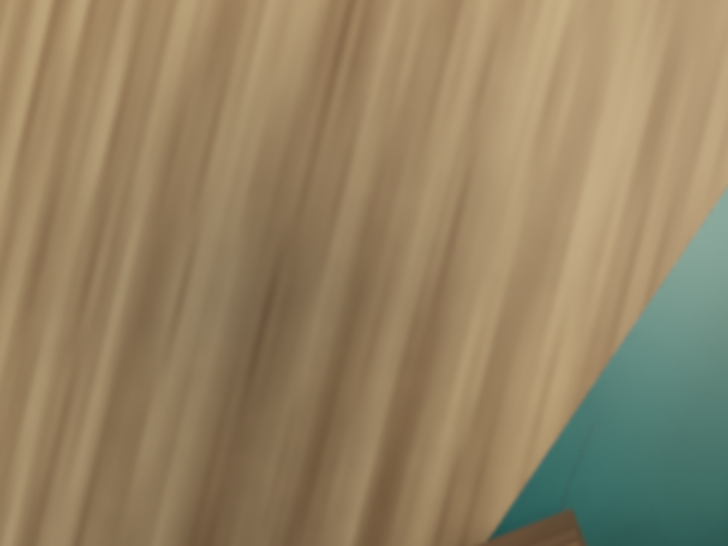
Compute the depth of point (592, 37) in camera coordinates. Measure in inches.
5.9 in
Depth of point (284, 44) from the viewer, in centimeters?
15.6 cm
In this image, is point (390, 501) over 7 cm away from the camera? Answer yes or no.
yes
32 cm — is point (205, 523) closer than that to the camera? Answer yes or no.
yes
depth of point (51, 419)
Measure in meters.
0.161 m
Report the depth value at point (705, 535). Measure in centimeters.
15.0 cm
